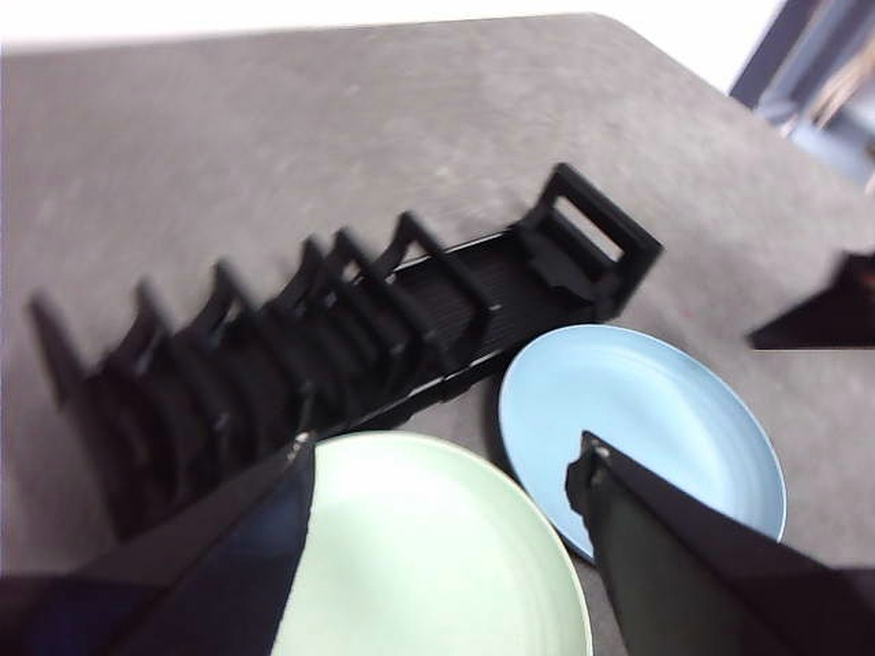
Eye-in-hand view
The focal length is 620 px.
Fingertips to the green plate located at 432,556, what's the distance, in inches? 9.8 inches, roughly.
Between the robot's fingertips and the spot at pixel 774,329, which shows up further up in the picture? The spot at pixel 774,329 is further up in the picture.
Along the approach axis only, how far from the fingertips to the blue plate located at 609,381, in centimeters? Roughly 32.3 centimeters ahead of the tips.
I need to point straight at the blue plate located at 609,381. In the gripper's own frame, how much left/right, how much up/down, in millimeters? Move the gripper 125 millimeters right and 136 millimeters down.
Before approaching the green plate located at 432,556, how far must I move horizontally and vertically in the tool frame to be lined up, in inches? Shift 0.3 inches left and 7.0 inches down.
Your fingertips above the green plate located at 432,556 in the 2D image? Yes.
